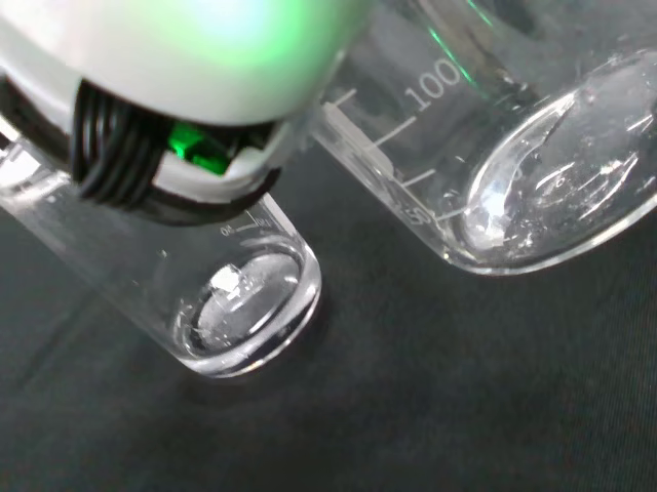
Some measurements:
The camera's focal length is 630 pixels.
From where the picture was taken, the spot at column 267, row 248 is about 0.25 meters away.
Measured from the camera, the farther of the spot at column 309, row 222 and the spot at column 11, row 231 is the spot at column 11, row 231.
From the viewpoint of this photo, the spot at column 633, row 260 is 0.18 meters away.
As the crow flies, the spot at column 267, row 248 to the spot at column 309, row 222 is 0.03 meters.
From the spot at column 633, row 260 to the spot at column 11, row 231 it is 0.41 meters.
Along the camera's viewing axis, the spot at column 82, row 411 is 0.25 meters out.
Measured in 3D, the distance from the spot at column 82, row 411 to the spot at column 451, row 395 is 0.16 meters.
